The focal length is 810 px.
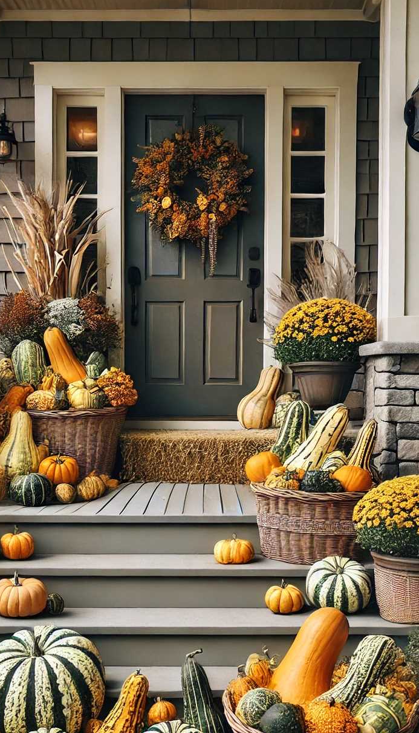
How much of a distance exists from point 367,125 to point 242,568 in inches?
130

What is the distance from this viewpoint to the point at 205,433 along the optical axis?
4736mm

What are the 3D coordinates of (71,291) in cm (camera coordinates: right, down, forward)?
(-85, -46, 498)

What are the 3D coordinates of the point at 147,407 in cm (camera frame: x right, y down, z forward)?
(-42, 28, 538)

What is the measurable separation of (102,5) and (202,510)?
343 cm

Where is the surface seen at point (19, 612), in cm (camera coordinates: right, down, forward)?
(-74, 96, 305)

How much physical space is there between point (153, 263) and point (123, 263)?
20 centimetres

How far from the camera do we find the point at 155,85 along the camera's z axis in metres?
5.33

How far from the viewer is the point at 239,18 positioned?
5.37m

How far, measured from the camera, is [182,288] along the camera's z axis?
17.6 feet

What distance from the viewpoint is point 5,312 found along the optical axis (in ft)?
15.7

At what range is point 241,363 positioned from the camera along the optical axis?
538 centimetres

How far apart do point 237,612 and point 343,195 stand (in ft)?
10.2

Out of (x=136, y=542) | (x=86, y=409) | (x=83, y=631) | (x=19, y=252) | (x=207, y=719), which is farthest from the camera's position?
(x=19, y=252)

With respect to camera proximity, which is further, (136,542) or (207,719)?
(136,542)

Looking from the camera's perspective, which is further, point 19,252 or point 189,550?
point 19,252

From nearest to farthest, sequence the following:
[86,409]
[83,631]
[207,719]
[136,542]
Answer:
1. [207,719]
2. [83,631]
3. [136,542]
4. [86,409]

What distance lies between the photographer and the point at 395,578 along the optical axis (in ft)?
9.90

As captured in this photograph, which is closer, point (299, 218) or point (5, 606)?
point (5, 606)

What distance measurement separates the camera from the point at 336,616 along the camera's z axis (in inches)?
98.3

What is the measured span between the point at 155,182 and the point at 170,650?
10.5ft

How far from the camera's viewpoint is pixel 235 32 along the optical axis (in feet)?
17.7

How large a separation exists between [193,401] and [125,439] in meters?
0.92
